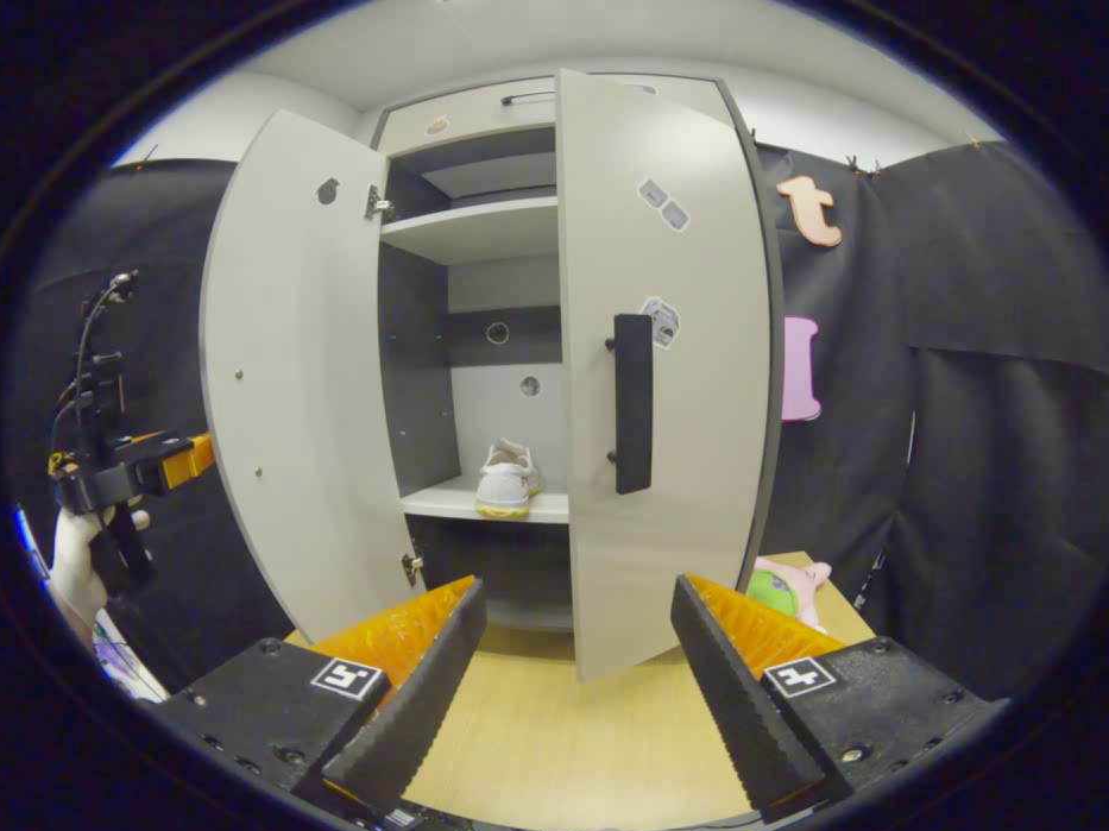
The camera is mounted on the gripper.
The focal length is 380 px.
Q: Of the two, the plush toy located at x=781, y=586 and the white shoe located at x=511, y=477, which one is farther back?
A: the plush toy
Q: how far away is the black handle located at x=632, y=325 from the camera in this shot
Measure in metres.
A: 0.278 m
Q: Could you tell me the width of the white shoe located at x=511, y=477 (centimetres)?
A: 7.7 cm
